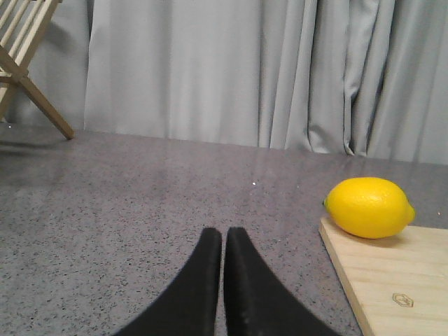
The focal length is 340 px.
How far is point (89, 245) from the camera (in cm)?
36.5
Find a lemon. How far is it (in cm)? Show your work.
Position in the image: (369, 206)
Endpoints: (339, 226), (399, 188)
Apparent span = √((399 - 339)² + (226 - 188)²) = 71 px
Real span ≈ 7.6 cm
Distance = focal length × real span / apparent span = 340 × 7.6 / 71 = 36.4 cm
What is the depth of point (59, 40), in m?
0.675
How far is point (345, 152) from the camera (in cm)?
74.4
